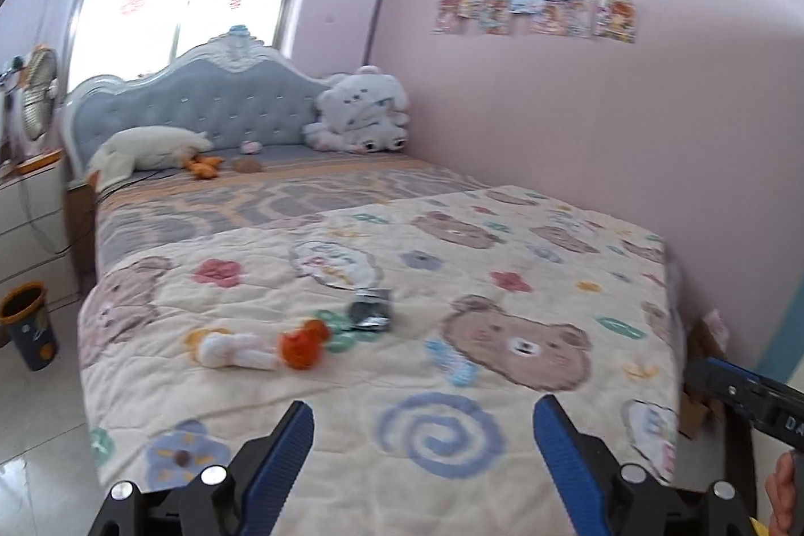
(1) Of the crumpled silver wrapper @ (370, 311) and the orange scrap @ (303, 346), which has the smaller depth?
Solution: the orange scrap
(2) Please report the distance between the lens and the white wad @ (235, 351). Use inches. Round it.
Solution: about 13 in
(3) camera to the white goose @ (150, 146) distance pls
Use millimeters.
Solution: about 1073 mm
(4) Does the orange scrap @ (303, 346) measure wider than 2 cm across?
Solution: yes
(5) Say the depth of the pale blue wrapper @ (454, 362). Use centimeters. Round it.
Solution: about 42 cm
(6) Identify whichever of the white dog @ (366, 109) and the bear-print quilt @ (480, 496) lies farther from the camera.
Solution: the white dog
